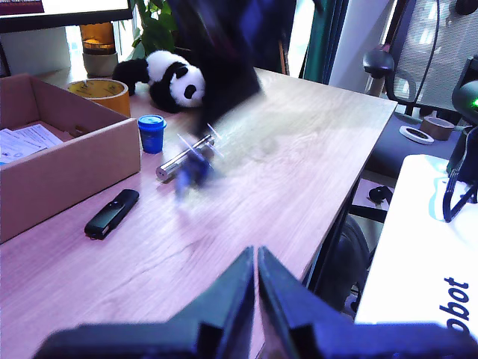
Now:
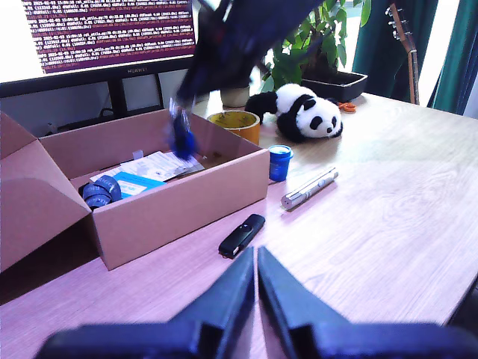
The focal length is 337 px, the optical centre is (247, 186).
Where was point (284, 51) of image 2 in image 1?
[152, 16]
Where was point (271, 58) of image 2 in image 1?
[139, 23]
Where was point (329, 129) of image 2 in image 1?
[204, 98]
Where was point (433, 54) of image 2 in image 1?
[300, 27]
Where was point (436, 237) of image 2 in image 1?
[300, 192]
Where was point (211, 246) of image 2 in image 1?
[76, 229]
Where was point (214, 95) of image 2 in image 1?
[77, 63]
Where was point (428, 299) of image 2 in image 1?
[293, 247]
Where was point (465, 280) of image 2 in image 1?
[323, 226]
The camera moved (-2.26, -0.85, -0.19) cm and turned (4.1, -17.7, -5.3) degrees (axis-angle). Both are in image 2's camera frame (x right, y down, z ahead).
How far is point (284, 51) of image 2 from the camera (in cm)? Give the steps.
Same point in image 1: (152, 16)
Lens distortion: small
Corrected for the turn = (152, 16) rotated by (-4.1, 17.7, 5.3) degrees = (274, 47)
Shift in x = 274 - 284 = -10 px
Pixels from centre = 274 - 247 = 27 px
Depth = (focal length · move right - pixels from centre · move ahead) / shift = (337 · (-2.26) - 27 · (-0.19)) / (-10) = (-761.62 - (-5.13)) / (-10) = -756.49 / (-10) = 75.6 cm
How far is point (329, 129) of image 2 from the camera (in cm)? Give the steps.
Same point in image 1: (204, 98)
Lens distortion: small
Corrected for the turn = (204, 98) rotated by (-4.1, 17.7, 5.3) degrees = (316, 124)
Shift in x = 316 - 329 = -13 px
Pixels from centre = 316 - 247 = 69 px
Depth = (focal length · move right - pixels from centre · move ahead) / shift = (337 · (-2.26) - 69 · (-0.19)) / (-13) = (-761.62 - (-13.11)) / (-13) = -748.51 / (-13) = 57.6 cm
